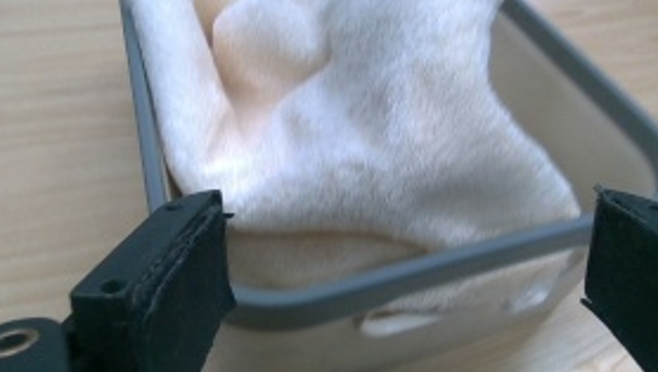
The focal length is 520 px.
The cream towel at [375, 110] sits 6.2 inches from the camera.
Looking through the camera, point [637, 84] is about 15.1 inches away.
The distance from the cream towel at [375, 110] to point [562, 214] is 3.0 inches.
Between point [43, 155] and point [313, 223], the one that comes first in depth is point [313, 223].
